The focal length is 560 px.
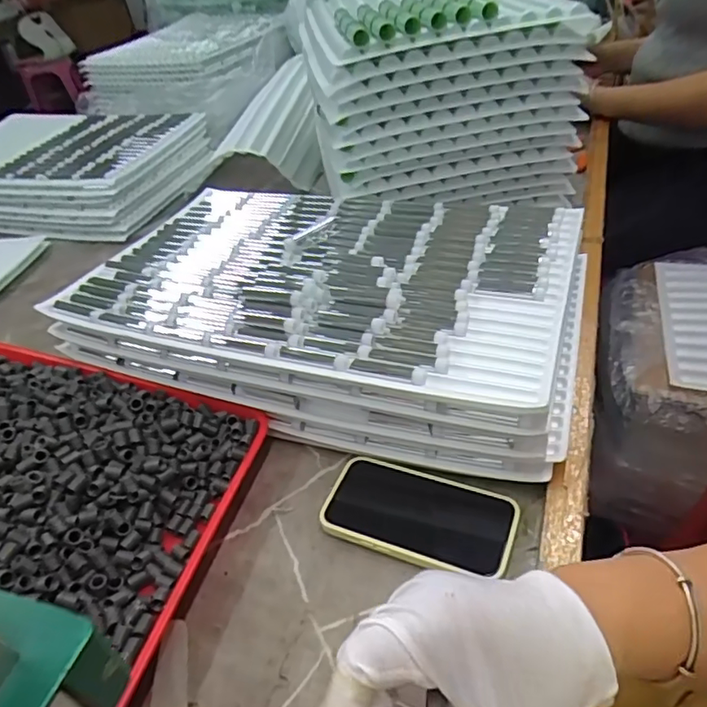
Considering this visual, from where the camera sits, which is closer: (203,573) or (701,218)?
(203,573)

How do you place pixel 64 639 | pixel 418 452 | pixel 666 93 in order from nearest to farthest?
pixel 64 639
pixel 418 452
pixel 666 93

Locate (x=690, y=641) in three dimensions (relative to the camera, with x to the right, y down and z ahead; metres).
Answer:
(0.158, 0.135, 0.261)

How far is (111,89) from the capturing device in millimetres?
1201

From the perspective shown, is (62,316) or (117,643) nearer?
(117,643)

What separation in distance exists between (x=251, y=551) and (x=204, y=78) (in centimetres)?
97.3

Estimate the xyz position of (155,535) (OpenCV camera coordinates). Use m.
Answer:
(-0.164, 0.151, 0.463)

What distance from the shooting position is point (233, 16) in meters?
1.44

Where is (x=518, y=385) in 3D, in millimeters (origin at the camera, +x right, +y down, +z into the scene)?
(125, 24, 424)

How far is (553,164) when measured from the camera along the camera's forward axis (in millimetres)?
737

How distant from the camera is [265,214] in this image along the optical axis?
2.280 ft

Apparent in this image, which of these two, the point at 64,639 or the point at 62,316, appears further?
the point at 62,316

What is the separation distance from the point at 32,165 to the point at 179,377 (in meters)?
0.69

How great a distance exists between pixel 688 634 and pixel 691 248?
98.9cm

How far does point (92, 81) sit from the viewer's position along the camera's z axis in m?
1.21

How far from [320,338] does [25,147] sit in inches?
36.02

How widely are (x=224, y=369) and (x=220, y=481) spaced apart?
0.10m

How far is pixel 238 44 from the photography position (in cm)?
122.0

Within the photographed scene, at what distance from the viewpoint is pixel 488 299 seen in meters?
0.52

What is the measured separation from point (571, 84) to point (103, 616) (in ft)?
2.41

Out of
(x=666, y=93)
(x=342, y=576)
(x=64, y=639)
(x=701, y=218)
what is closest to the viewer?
(x=64, y=639)

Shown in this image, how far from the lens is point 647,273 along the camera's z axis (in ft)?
3.34

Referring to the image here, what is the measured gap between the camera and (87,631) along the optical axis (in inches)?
6.11
